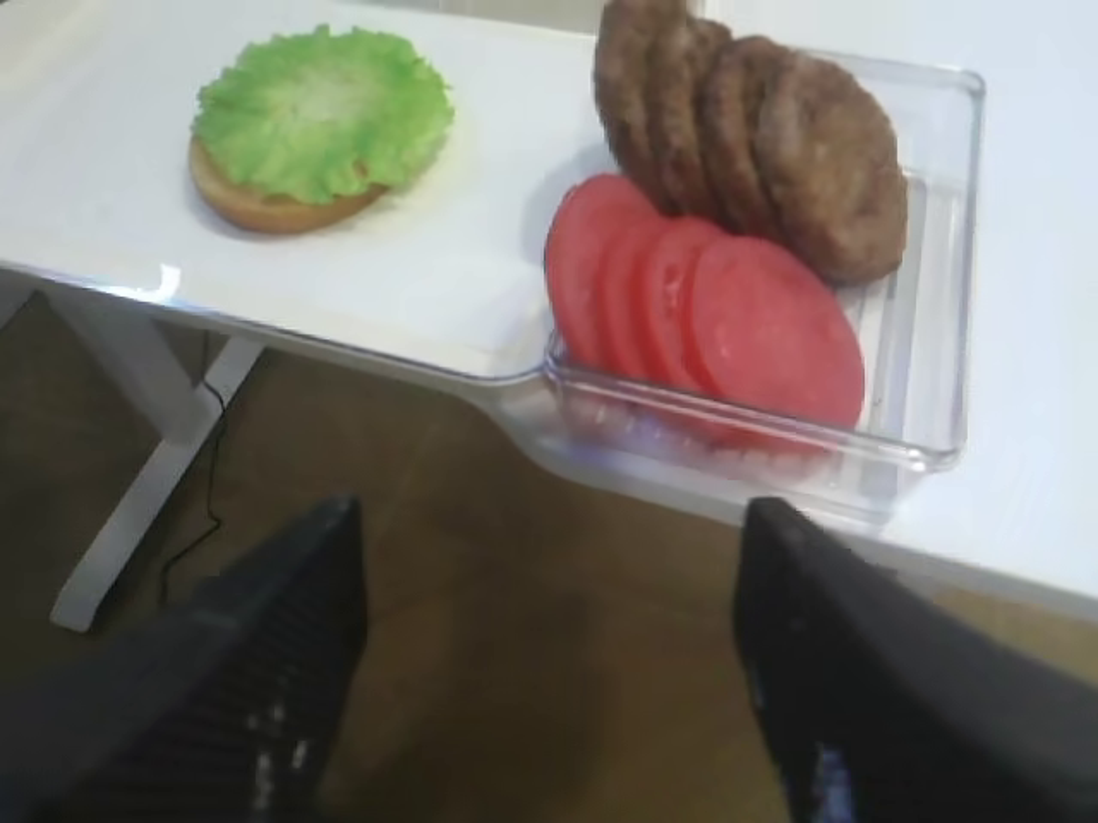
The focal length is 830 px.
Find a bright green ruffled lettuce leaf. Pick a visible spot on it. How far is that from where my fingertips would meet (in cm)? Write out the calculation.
Where the fingertips would meet: at (550, 557), depth ≈ 12.2 cm
Bright green ruffled lettuce leaf: at (321, 107), depth ≈ 39.6 cm
Ahead = object depth − fingertip depth = 39.6 − 12.2 = 27.4 cm
Right of the fingertips ≈ -10.8 cm
Down from the fingertips ≈ -15.6 cm
Straight-line distance = √(ahead² + right² + down²) = √(27.4² + (-10.8)² + (-15.6)²) = 33.3 cm
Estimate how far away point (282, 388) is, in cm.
140.0
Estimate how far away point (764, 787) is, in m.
1.031
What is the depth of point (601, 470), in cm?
31.4
